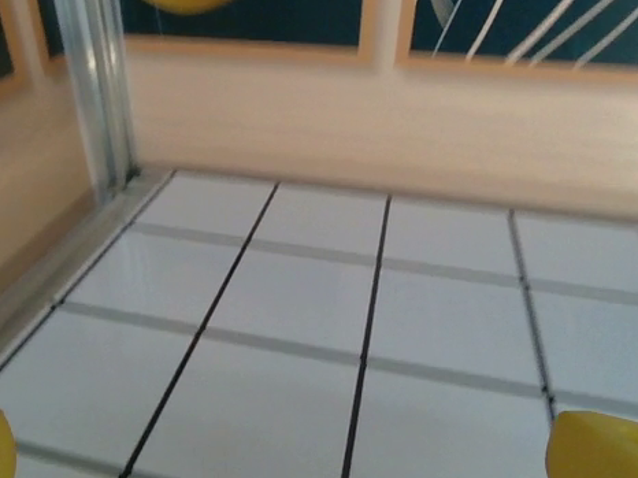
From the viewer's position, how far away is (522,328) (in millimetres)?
345

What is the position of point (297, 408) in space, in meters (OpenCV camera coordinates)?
(-0.011, 0.088, 0.282)

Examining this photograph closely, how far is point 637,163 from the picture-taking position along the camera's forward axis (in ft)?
1.52

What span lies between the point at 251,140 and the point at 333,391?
288 millimetres

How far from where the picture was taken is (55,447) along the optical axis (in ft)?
0.82

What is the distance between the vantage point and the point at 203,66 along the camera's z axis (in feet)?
1.59

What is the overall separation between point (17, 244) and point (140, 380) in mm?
212

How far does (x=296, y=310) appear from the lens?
0.35m

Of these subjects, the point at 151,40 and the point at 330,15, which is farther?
the point at 151,40

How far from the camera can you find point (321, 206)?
0.46 metres

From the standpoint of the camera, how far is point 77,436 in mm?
257

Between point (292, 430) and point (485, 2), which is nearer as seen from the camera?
point (292, 430)

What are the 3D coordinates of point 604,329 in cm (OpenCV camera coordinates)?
(17.6, 5.6, 34.9)

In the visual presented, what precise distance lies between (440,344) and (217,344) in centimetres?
13.3

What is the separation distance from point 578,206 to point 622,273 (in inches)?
3.95

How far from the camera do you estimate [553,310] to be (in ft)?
1.19

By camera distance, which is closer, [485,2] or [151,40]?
[485,2]

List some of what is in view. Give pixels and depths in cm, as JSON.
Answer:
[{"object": "metal corner post", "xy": [89, 47], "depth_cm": 46.5}]
